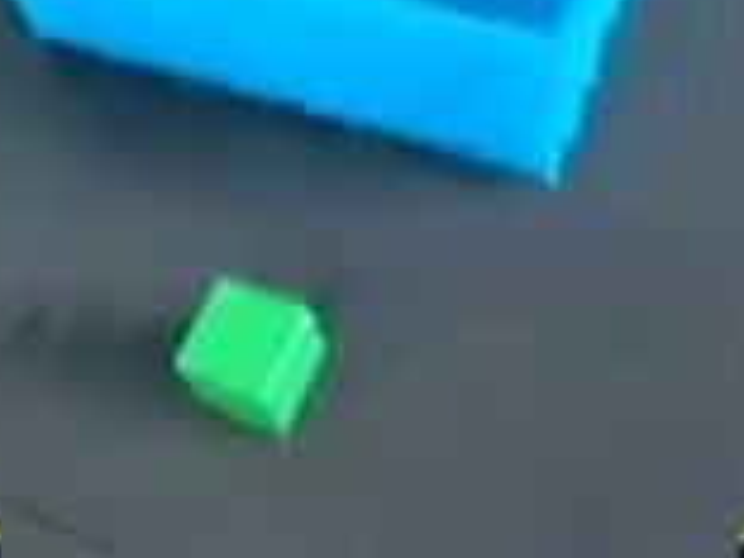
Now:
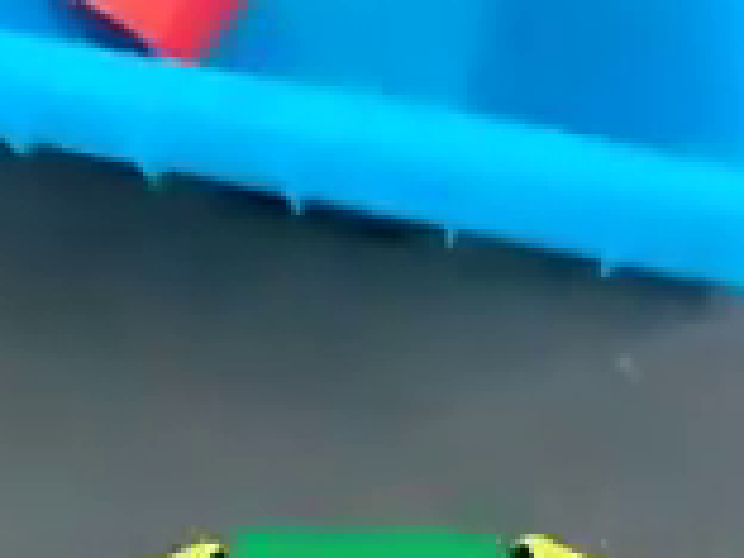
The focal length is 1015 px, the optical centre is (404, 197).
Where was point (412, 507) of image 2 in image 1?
[297, 286]
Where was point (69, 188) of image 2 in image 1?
[140, 89]
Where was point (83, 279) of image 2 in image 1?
[135, 138]
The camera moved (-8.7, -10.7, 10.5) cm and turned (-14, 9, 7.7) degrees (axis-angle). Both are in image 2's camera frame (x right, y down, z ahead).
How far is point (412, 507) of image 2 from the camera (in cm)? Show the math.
In image 1: (297, 286)
Lens distortion: too large to triangulate
Depth by eye ≈ 20.8 cm
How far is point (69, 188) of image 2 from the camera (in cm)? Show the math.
In image 1: (140, 89)
Lens distortion: too large to triangulate
Depth by eye ≈ 22.8 cm
